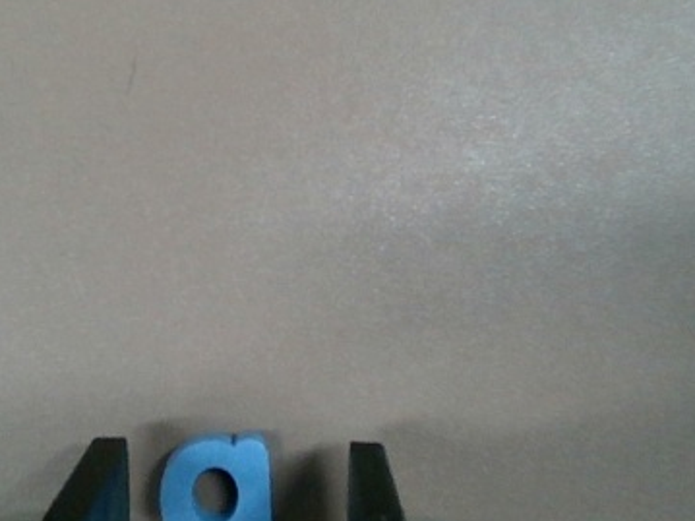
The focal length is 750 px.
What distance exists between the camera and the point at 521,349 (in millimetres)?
181

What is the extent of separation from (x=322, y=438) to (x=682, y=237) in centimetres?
9.9

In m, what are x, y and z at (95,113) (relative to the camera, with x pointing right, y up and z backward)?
(-0.058, 0.034, -0.169)

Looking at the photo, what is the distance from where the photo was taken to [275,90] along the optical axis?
0.575 feet

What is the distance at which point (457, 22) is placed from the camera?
0.600 ft

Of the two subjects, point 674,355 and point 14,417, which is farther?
point 674,355

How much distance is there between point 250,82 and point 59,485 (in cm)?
10.1

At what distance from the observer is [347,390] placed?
174 mm

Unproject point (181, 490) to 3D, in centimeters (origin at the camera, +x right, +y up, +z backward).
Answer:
(-3.6, -4.9, -16.1)

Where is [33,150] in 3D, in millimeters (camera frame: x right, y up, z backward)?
(-72, 25, -166)

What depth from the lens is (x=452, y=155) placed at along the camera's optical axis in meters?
0.181

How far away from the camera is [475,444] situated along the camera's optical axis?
0.583ft

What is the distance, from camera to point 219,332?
17.0 cm

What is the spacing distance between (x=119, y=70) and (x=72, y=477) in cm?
9.0

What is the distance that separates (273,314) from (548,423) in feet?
0.225

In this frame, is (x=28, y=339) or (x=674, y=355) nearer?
(x=28, y=339)

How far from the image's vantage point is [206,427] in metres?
0.169

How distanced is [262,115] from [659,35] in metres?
0.101

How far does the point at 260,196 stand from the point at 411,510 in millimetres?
79

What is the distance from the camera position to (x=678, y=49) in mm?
191
